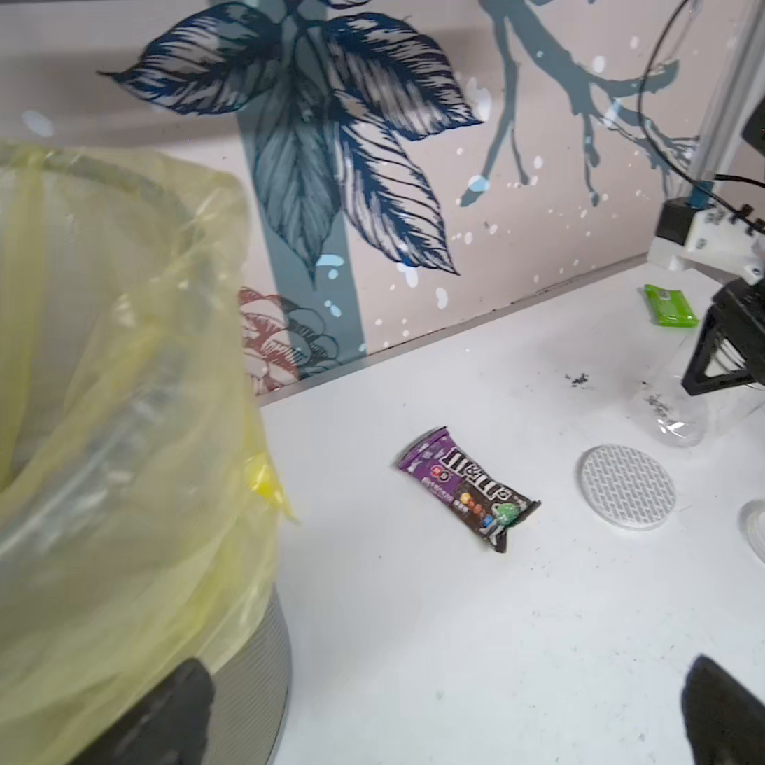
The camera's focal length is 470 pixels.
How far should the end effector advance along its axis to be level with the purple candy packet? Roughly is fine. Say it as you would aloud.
Twenty-six centimetres.

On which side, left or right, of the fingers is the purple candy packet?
Right.

